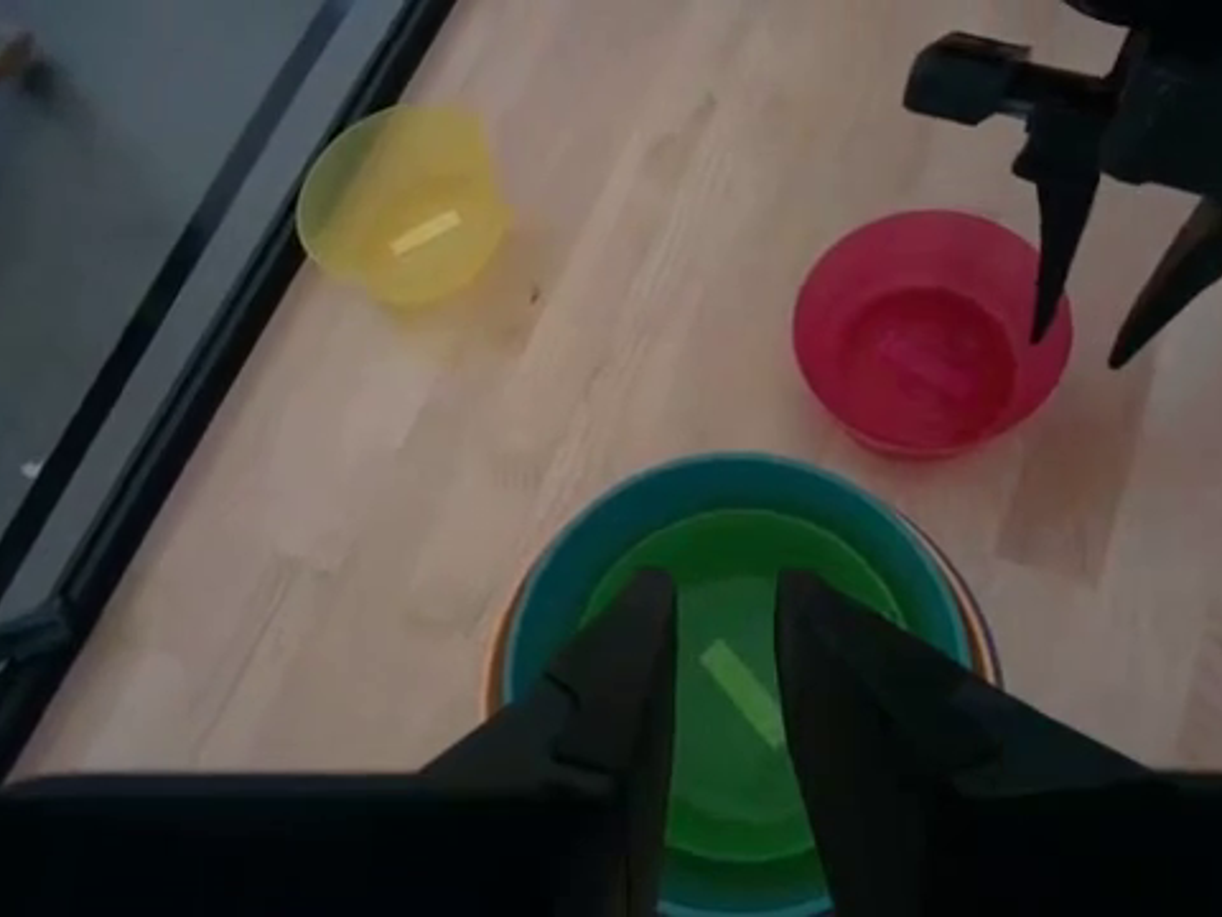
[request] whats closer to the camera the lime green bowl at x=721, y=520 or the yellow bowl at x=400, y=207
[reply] The lime green bowl
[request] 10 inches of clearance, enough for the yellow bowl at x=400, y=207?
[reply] Yes
